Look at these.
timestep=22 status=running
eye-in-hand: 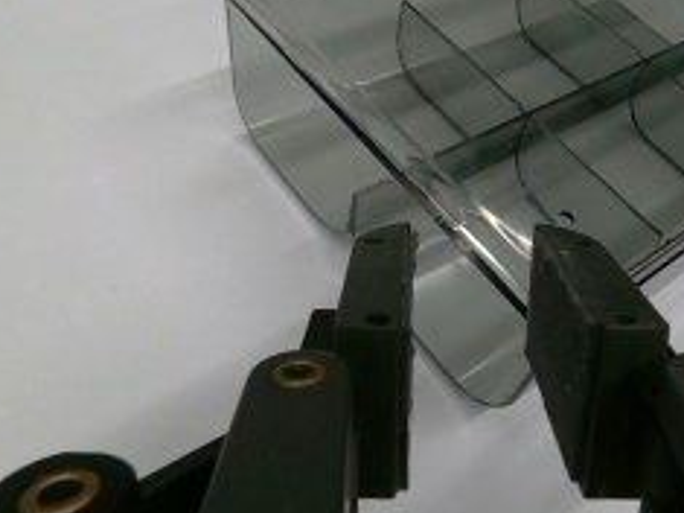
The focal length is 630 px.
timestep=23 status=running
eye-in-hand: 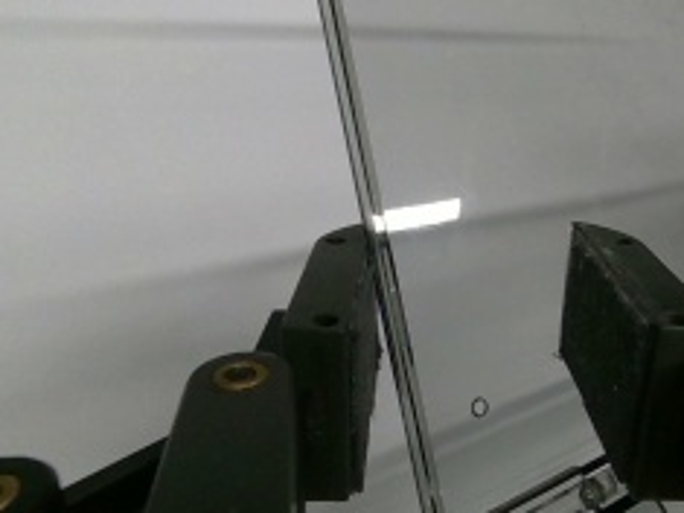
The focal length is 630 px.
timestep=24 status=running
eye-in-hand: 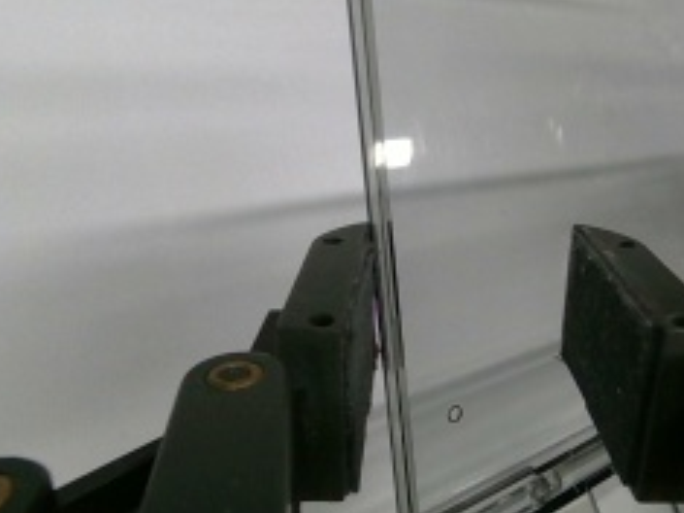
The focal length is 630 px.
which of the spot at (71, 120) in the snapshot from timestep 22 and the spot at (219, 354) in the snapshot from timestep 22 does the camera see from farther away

Probably the spot at (71, 120) in the snapshot from timestep 22.

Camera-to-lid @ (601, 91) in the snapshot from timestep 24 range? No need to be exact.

Approximately 7 inches.

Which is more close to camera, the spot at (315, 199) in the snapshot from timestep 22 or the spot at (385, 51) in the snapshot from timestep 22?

Should be the spot at (315, 199) in the snapshot from timestep 22.

